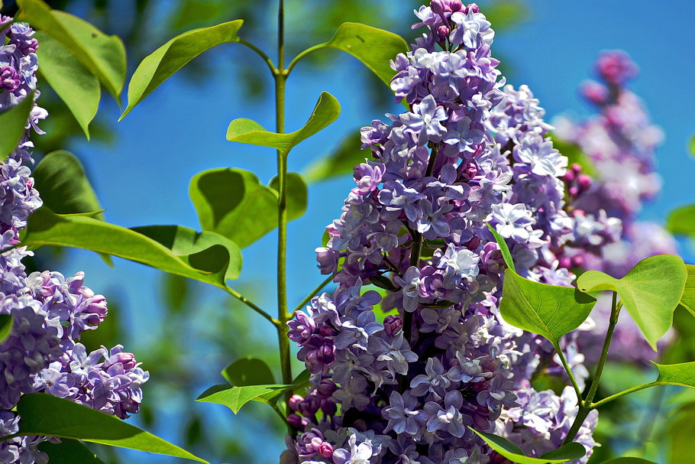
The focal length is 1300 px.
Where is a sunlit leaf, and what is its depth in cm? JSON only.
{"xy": [88, 426], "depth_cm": 45.2}
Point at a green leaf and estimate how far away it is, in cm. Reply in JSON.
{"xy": [141, 245], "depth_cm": 43.9}
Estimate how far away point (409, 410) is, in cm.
47.0
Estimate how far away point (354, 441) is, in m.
0.469
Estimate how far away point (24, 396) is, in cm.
45.7
